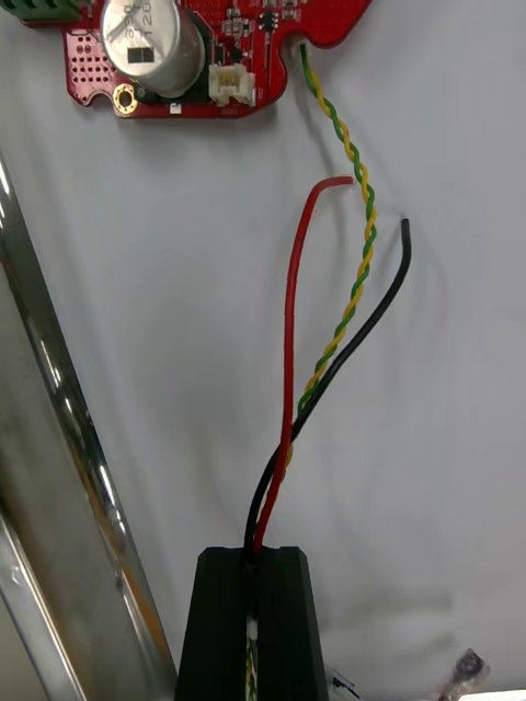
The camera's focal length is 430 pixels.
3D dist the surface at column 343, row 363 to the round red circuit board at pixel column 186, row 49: 79 millimeters
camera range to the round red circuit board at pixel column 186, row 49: 84 millimeters
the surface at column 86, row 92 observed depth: 99 millimeters
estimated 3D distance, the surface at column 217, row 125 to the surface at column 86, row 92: 31 millimeters
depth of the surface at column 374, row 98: 99 millimeters
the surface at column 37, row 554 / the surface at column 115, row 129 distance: 111 millimeters
